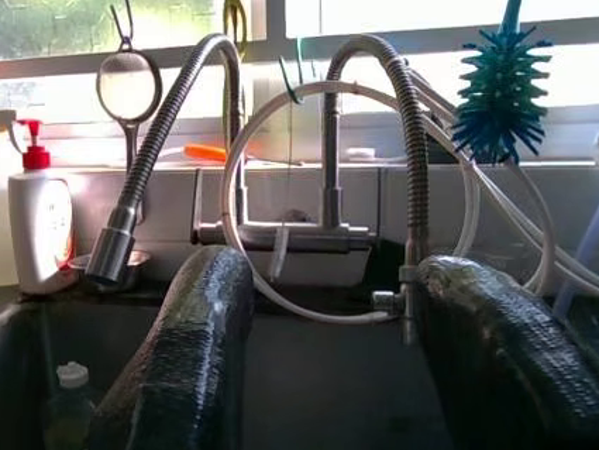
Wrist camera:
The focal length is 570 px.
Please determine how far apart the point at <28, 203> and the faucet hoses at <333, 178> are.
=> 325 mm.
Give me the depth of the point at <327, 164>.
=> 535 mm.
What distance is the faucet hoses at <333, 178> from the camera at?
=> 538 mm.
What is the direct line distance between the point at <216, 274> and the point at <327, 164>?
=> 452 mm.
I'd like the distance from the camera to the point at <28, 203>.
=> 587 mm.
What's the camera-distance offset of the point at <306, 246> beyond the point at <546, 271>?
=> 167 mm.
